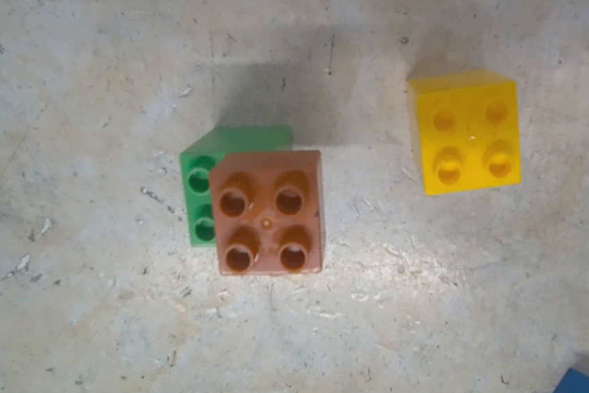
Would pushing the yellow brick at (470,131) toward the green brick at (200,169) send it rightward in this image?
no
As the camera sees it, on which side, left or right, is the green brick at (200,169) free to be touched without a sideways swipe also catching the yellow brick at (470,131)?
left
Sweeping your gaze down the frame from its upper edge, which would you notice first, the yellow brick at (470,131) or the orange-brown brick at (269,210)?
the yellow brick
